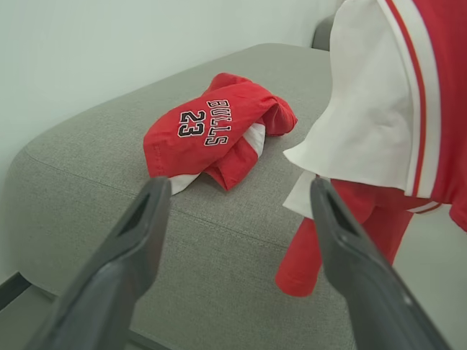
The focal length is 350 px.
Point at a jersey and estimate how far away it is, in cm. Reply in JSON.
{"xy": [207, 132], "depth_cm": 37.8}
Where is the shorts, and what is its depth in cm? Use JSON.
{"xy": [459, 88], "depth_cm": 20.1}
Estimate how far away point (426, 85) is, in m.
0.21
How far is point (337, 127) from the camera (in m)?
0.23
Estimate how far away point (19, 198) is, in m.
0.47
